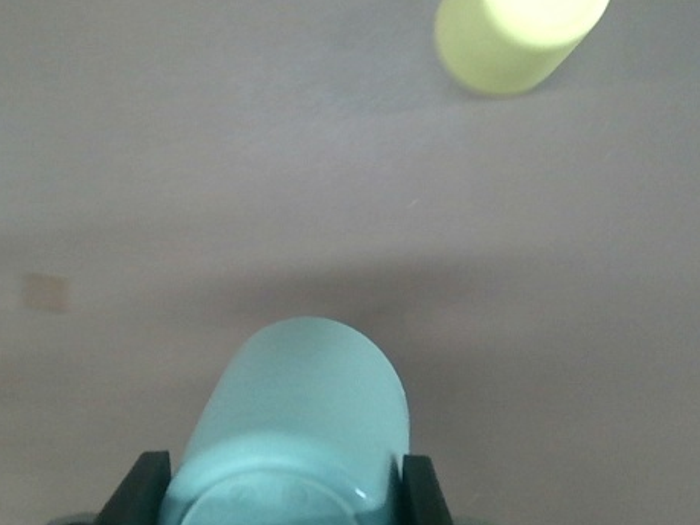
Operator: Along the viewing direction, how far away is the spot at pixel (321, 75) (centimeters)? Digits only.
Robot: 34.4
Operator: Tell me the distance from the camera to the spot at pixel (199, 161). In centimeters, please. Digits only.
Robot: 35.2
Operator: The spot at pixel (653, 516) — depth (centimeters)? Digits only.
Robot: 37.6
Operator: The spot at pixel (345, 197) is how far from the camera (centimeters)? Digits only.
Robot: 35.3
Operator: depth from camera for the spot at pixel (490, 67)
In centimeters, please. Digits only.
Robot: 30.4
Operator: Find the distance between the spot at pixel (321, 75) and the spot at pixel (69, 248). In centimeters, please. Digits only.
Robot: 18.8
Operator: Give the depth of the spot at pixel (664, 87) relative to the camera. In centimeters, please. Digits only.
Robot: 34.1
